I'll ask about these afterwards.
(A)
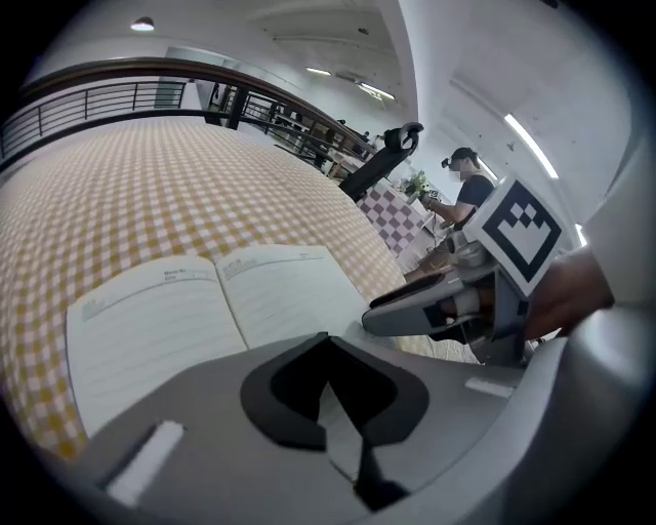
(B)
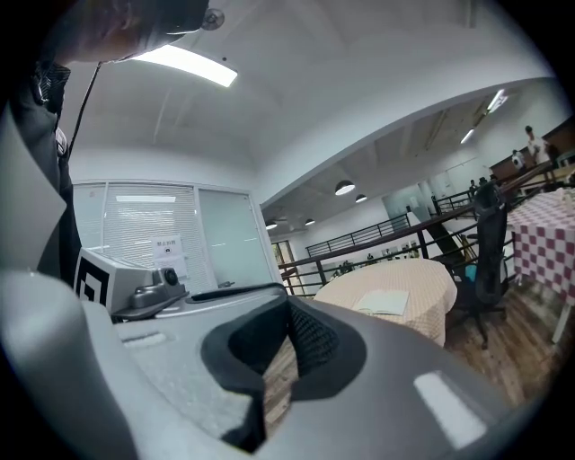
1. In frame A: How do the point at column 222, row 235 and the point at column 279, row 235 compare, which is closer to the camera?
point at column 222, row 235
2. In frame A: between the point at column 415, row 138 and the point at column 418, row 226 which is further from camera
point at column 418, row 226
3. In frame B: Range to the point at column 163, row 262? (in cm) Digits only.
127.5
